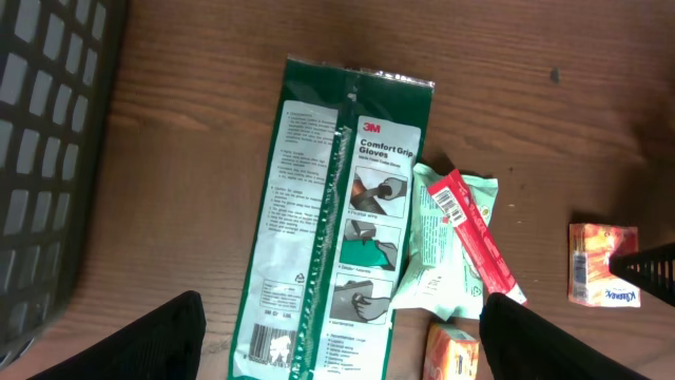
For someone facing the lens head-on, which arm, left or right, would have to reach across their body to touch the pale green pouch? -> right
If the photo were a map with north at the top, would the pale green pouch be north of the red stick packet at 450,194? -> no
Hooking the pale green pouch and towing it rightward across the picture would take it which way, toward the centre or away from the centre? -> away from the centre
